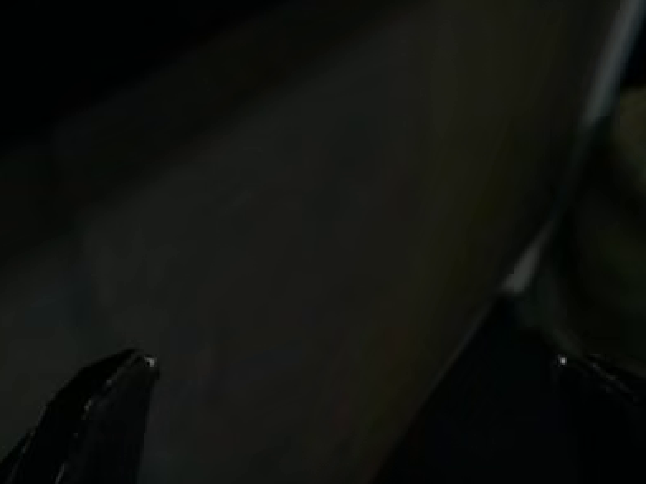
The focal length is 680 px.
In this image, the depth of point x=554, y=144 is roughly 813 millimetres.
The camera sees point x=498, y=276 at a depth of 823 millimetres.
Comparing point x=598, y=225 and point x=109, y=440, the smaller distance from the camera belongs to point x=109, y=440.
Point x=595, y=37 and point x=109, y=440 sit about 847 millimetres from each other.
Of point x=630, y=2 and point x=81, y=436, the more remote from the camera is point x=630, y=2.
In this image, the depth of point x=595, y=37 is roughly 813 millimetres.
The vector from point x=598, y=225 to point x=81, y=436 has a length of 899 millimetres.
